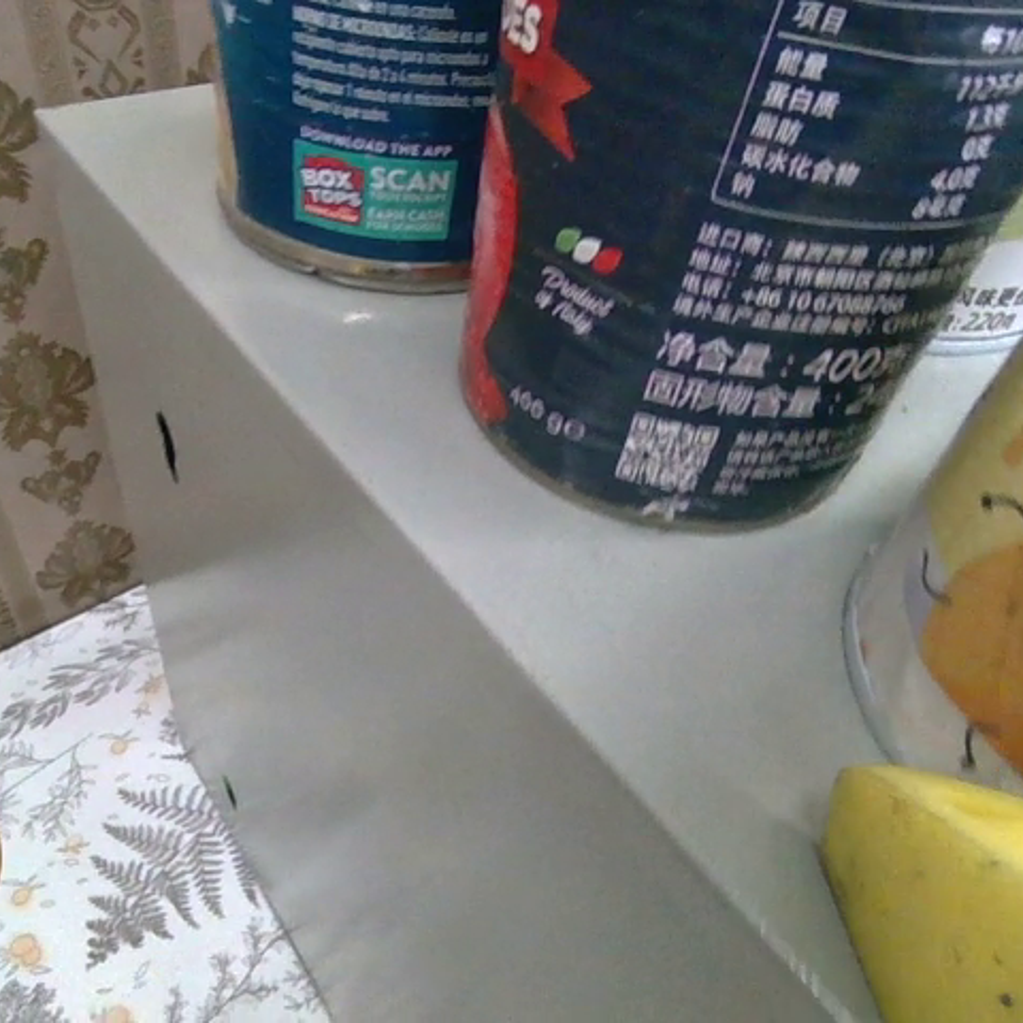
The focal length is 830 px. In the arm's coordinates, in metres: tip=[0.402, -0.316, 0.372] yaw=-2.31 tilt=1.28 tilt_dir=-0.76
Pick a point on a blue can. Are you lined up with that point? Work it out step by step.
Blue can: pixel (354, 101)
Going straight down, the gripper lands at: (407, 824)
Gap right in the image ~ -0.010 m
Gap up in the image ~ 0.111 m
Image right, in the arm's axes = (cos(yaw), sin(yaw)) = (cos(-2.31), sin(-2.31)) = (-0.674, -0.739)
Image up, in the arm's axes = (-sin(yaw), cos(yaw)) = (0.739, -0.674)
Move = gap right * image right + gap up * image up = -0.010 * (-0.674, -0.739) + 0.111 * (0.739, -0.674) = (0.089, -0.067) m
Goal = tip + move = (0.402, -0.316) + (0.089, -0.067) = (0.491, -0.383) m
Length of the move = sqrt(0.089**2 + (-0.067)**2) = 0.111 m
Lined up (within 0.02 m)? 0.111 >= 0.02, so no
